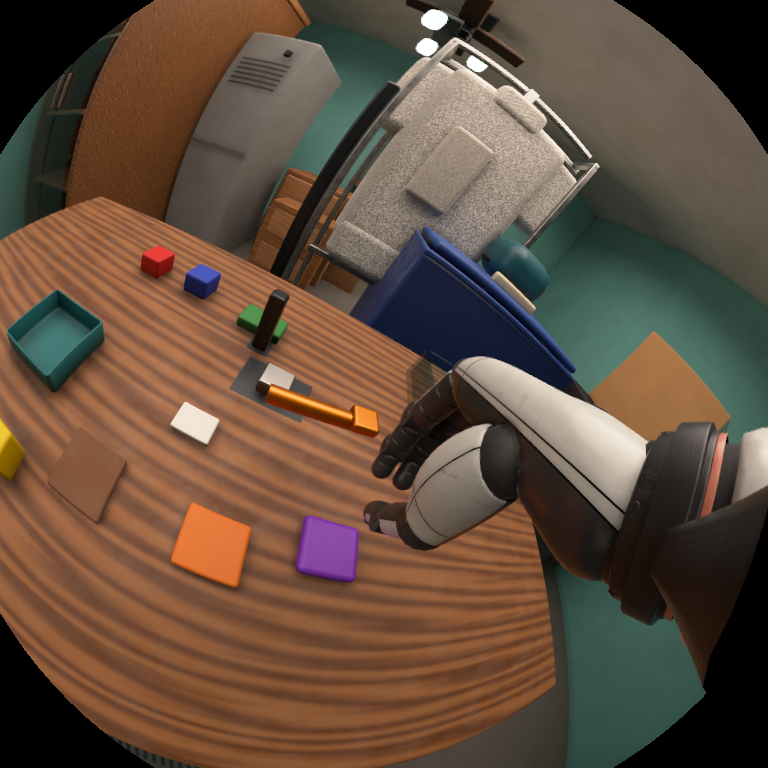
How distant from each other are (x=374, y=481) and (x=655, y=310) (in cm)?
300.0

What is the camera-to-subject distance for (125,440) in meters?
0.220

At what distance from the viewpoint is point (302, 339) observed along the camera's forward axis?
1.809ft

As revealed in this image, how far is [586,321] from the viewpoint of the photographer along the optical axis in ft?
7.834

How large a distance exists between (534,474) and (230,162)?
7.054 ft

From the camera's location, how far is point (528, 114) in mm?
681

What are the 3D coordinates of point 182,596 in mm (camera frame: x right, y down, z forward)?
(-210, 221, 160)

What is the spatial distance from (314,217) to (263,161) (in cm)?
111.4

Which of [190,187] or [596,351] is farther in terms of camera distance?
[596,351]

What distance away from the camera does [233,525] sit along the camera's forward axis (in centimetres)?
24.5

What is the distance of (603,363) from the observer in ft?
6.688

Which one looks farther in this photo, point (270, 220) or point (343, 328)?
point (270, 220)

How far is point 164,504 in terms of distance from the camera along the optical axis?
0.701ft

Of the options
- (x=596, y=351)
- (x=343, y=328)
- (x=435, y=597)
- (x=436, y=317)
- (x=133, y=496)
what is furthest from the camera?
(x=596, y=351)

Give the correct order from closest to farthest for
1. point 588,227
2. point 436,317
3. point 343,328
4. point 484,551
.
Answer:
point 484,551
point 343,328
point 436,317
point 588,227

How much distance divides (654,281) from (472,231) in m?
2.392

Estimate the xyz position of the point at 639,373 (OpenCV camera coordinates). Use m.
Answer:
(1.586, -0.065, 1.138)

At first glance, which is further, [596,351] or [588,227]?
[588,227]

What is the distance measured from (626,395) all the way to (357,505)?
5.712ft

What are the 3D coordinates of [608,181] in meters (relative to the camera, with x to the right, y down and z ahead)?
(2.447, -2.207, 1.588)

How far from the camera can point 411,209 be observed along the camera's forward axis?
1.109m

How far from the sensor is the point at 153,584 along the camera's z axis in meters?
0.148

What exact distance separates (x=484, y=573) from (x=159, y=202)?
2649 mm
